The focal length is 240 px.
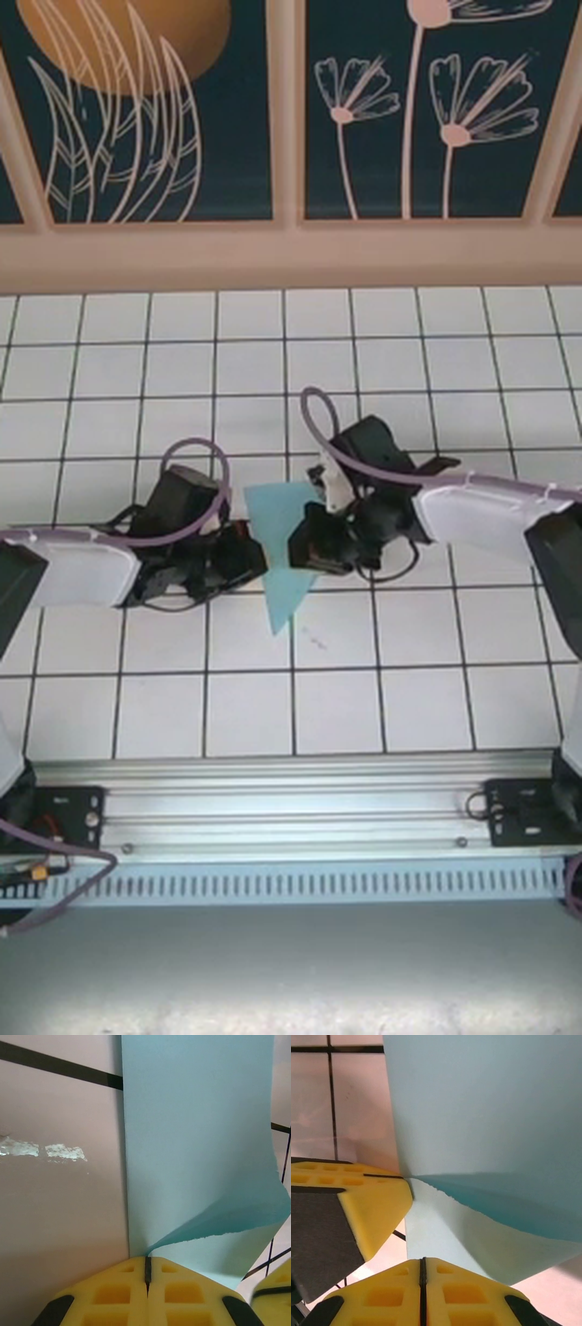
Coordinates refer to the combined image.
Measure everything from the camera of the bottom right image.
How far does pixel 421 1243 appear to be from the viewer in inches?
5.36

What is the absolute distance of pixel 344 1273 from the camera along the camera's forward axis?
0.104 meters

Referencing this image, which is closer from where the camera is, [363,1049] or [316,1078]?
[363,1049]

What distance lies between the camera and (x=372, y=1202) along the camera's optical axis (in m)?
0.103

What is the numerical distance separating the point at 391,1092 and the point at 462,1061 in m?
0.041

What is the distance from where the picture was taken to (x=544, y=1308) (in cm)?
10.3

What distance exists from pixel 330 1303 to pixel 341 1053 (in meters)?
0.129

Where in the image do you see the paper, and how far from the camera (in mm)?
[497, 1108], 91 mm

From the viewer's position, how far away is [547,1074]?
79 mm

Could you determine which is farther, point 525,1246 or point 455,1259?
point 455,1259

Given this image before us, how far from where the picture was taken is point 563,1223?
3.52 inches

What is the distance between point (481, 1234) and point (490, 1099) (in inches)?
2.31

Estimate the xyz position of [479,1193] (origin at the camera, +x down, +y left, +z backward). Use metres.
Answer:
(0.006, -0.019, -0.106)

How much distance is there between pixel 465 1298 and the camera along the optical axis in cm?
7.2

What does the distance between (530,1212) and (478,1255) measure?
0.035 m

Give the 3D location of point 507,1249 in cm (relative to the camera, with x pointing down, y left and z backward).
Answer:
(3.0, -3.1, -10.5)

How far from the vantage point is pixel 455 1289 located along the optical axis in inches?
2.79

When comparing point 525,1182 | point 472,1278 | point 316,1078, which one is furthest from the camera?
point 316,1078
